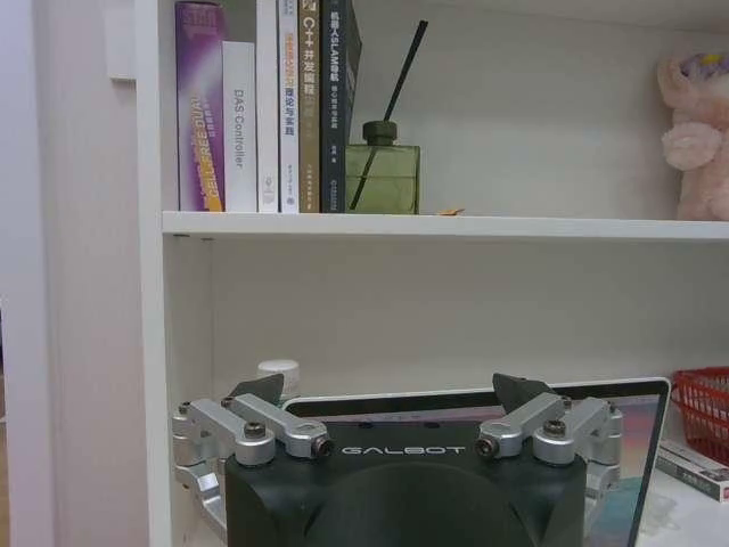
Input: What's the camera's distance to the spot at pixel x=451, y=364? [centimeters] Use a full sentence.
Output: Measured from the camera, the spot at pixel x=451, y=364 is 68.8 cm away.
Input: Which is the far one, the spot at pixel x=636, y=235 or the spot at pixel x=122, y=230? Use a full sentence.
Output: As for the spot at pixel x=636, y=235 and the spot at pixel x=122, y=230, the farther away is the spot at pixel x=122, y=230.
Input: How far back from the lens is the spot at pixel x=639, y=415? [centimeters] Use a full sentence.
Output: Looking through the camera, the spot at pixel x=639, y=415 is about 35.4 cm away.
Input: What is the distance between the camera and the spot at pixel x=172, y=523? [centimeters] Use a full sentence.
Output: The distance between the lens and the spot at pixel x=172, y=523 is 40.3 cm.
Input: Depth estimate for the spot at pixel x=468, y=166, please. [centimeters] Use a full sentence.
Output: The range from the camera to the spot at pixel x=468, y=166 is 67.2 cm.
